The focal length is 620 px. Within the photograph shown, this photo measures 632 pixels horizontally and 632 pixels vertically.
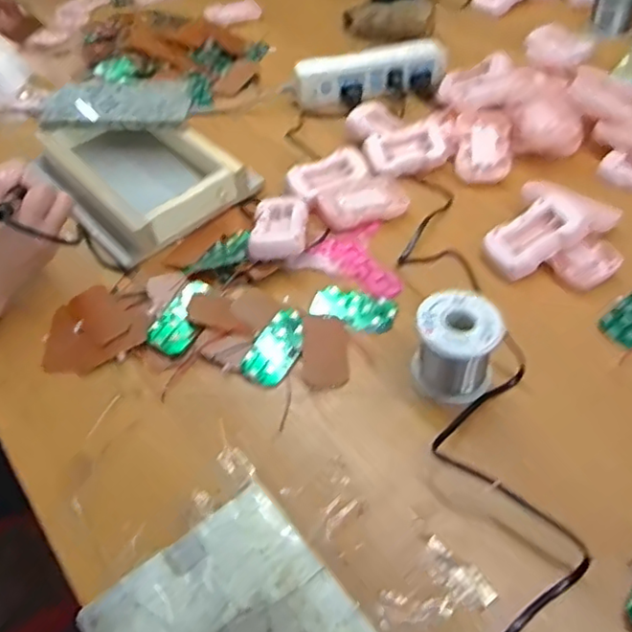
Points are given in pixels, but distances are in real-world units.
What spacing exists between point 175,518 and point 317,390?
14.5cm

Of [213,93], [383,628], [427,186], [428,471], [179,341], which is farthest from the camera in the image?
[213,93]

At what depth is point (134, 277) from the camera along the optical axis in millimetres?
597

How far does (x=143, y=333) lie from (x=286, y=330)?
0.417 feet

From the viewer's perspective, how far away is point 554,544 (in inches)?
16.22

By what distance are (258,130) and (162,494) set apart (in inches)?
19.43

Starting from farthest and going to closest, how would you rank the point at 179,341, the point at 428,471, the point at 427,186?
the point at 427,186 > the point at 179,341 > the point at 428,471

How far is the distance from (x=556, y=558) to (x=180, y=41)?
776mm

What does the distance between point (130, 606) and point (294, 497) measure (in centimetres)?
12.7

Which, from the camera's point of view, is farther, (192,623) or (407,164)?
(407,164)

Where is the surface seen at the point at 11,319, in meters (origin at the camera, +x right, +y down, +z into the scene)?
(-0.280, 0.003, 0.558)

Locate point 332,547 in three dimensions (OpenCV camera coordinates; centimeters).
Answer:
(1.1, 15.5, 42.3)

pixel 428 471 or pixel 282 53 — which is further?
pixel 282 53

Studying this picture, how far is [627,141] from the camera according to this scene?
0.657m

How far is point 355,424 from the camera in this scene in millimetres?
484

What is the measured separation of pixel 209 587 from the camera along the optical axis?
406 millimetres

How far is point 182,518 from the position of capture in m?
0.439

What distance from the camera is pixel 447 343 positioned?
1.498 ft

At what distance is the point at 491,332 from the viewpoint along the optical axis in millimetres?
454

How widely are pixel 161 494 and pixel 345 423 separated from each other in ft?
0.481

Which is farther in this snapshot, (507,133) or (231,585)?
(507,133)

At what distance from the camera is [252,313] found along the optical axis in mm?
553

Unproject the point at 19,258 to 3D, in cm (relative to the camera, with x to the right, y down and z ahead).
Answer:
(-26.8, -5.2, 54.8)
